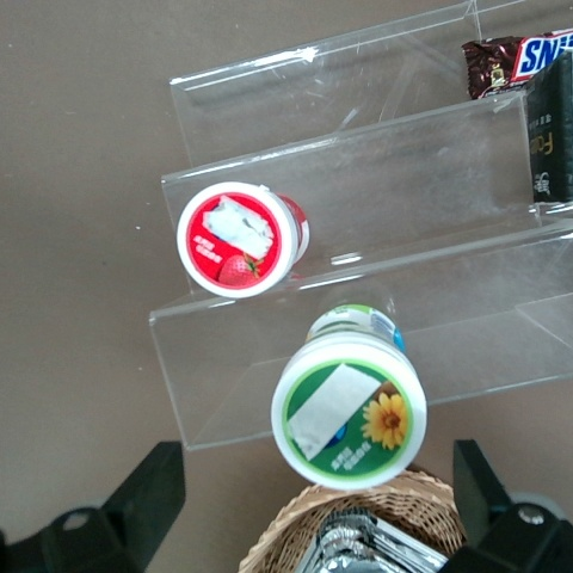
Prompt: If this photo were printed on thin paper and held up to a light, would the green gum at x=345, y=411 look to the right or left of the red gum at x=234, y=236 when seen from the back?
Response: left

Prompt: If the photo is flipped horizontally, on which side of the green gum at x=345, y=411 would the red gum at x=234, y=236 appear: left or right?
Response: right

